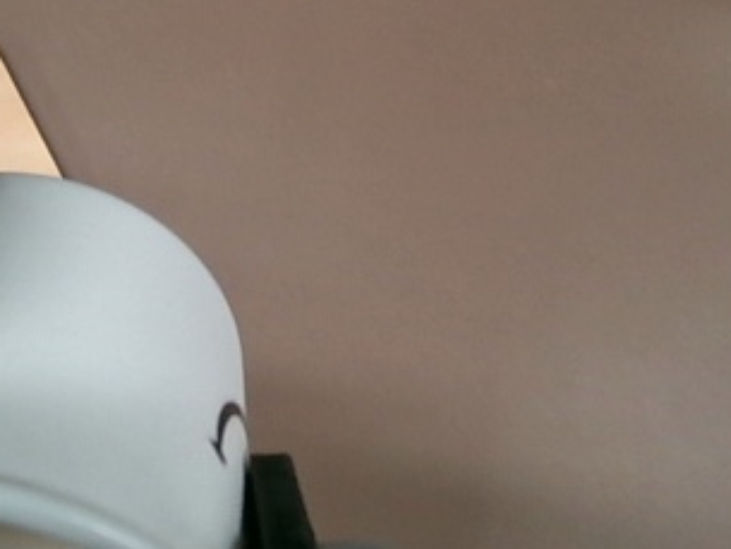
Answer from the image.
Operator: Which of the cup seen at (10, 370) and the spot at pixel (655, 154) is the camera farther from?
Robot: the spot at pixel (655, 154)
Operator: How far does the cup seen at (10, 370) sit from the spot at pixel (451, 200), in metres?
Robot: about 0.401 metres
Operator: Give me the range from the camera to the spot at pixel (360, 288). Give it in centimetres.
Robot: about 48.4 centimetres
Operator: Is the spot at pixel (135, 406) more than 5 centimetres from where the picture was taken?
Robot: yes
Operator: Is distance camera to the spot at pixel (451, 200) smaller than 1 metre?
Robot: yes
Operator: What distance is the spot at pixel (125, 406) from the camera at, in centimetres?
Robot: about 12.0 centimetres
